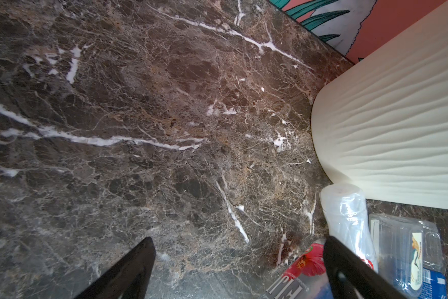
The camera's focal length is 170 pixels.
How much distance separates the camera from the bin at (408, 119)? 180 mm
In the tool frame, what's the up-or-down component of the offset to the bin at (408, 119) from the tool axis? up 32 mm
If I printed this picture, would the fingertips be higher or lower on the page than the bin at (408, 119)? lower
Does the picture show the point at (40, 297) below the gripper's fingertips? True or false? true
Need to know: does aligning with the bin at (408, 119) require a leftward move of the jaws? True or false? false
